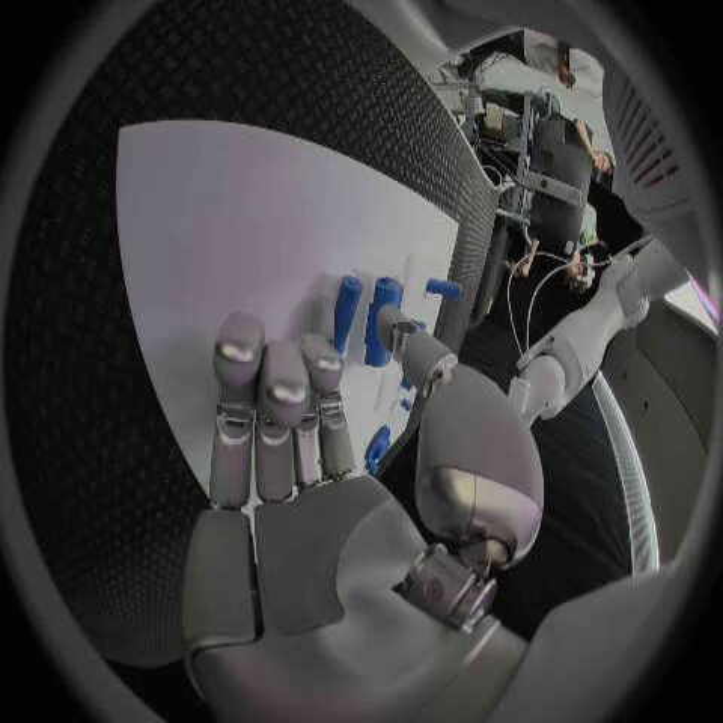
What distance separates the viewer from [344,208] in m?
0.123

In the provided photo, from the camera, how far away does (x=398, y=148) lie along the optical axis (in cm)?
13.7

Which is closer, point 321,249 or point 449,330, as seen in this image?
point 321,249

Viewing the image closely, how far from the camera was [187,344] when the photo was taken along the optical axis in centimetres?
8.2

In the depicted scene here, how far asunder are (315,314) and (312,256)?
33 millimetres

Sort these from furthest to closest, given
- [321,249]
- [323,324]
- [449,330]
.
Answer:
[449,330], [323,324], [321,249]

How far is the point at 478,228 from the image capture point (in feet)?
1.267

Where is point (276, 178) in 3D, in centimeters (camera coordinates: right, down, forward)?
(-4.2, -7.7, 8.5)

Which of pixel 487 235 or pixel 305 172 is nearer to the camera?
pixel 305 172

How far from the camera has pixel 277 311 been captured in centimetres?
11.8

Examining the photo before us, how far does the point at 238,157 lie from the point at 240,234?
31mm

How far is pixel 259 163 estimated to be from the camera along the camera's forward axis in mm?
76

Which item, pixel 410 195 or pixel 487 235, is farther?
pixel 487 235

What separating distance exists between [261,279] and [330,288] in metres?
0.053

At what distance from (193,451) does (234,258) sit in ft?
0.324

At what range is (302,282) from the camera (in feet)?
0.403

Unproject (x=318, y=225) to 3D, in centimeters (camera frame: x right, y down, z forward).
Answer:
(-2.3, -6.8, 11.5)

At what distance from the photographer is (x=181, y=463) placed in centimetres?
9.8

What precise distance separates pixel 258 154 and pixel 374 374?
0.206 metres

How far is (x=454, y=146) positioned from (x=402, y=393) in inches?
12.74

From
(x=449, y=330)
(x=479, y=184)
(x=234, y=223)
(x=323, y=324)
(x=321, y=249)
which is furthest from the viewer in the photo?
(x=449, y=330)

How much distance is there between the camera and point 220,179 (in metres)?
0.066

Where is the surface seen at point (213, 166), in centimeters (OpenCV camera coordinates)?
(-6.4, -7.0, 6.1)
